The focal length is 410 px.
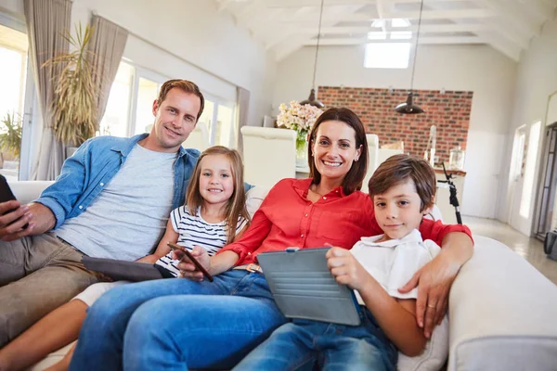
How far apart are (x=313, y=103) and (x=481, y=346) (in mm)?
5567

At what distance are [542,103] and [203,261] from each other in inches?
279

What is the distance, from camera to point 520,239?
5.91 meters

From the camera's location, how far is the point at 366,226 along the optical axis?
1.34 meters

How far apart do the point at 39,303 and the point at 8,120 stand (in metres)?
3.61

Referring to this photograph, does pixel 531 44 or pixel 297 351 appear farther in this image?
pixel 531 44

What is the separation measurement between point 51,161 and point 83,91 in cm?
83

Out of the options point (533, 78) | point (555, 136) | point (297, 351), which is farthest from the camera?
point (533, 78)

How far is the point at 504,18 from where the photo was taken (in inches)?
279

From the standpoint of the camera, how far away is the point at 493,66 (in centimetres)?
886

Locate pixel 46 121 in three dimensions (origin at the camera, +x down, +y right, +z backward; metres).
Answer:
(-0.64, -2.33, -4.09)

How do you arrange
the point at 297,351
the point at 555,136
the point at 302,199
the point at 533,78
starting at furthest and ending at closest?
the point at 533,78 → the point at 555,136 → the point at 302,199 → the point at 297,351

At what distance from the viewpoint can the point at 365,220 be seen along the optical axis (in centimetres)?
134

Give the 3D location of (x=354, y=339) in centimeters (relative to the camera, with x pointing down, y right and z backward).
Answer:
(37, 18, -98)

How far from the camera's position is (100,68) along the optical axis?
4648 millimetres

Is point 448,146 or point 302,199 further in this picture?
point 448,146

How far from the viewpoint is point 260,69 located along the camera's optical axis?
31.0ft

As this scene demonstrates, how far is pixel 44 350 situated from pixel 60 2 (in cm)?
414

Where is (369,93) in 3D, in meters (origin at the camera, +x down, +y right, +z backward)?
(-2.15, 2.13, -9.48)

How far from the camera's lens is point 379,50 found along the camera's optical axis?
9.48 meters

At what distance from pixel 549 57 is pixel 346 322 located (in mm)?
7160

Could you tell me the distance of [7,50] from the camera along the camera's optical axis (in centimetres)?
397
